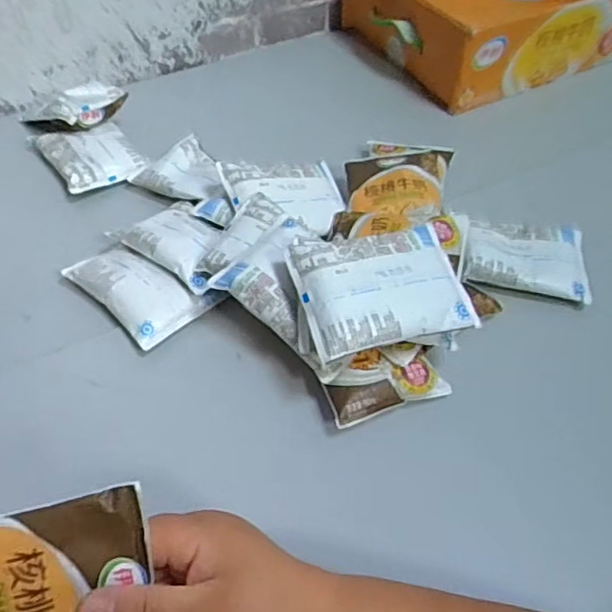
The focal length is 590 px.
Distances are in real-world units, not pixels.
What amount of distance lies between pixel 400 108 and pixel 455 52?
3.95 inches

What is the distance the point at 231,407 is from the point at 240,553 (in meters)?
0.182

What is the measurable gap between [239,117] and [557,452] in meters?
0.575

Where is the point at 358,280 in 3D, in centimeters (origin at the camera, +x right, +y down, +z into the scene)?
(3.9, -1.9, 44.0)

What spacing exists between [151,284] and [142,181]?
0.166 m

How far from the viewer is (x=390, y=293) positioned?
439 mm

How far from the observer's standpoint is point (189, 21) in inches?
30.46

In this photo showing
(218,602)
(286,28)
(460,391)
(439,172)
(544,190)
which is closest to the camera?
(218,602)

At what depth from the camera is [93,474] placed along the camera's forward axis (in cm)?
43.6

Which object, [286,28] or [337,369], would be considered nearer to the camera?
[337,369]

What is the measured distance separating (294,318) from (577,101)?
0.697 m

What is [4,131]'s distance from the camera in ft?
2.342

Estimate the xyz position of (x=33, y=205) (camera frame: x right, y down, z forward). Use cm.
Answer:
(-28.5, -10.5, 61.8)

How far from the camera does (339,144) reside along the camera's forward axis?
0.719 metres

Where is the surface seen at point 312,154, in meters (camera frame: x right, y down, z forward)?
(0.008, -0.181, 0.709)

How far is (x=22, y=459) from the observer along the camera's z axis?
1.445 feet

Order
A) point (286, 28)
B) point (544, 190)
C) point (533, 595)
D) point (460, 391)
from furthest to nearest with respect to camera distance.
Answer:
point (286, 28) → point (544, 190) → point (460, 391) → point (533, 595)

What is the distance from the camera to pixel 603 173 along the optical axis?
759 mm

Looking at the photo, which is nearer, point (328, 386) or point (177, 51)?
point (328, 386)

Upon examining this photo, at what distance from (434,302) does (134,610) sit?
283 millimetres

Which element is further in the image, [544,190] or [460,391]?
[544,190]

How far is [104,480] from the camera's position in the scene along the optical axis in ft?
1.425

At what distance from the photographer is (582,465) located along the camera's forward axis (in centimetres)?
31.6
